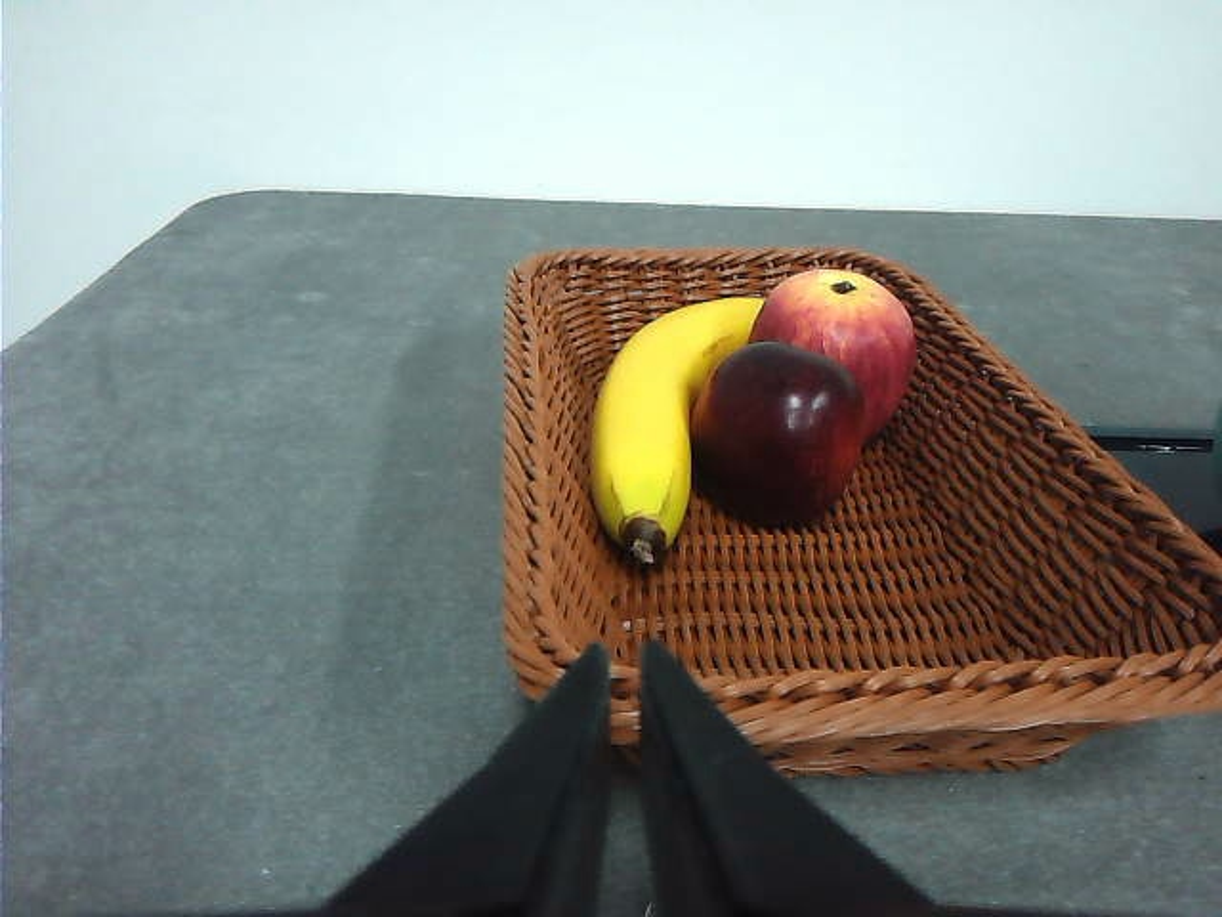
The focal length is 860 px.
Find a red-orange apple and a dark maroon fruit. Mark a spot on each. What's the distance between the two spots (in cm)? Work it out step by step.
Red-orange apple: pixel (841, 335), depth ≈ 34.5 cm
Dark maroon fruit: pixel (774, 430), depth ≈ 30.7 cm
Gap in the image plane ≈ 5.1 cm
Depth gap = 34.5 - 30.7 = 3.8 cm
Distance = √(gap in the image plane² + depth gap²) = √(5.1² + 3.8²) = 6.4 cm
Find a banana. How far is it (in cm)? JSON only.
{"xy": [650, 423], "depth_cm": 32.1}
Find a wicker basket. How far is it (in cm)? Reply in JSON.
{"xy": [841, 690], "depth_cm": 19.9}
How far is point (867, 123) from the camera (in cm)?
70.6
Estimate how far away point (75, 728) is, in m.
0.258
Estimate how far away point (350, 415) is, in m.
0.416
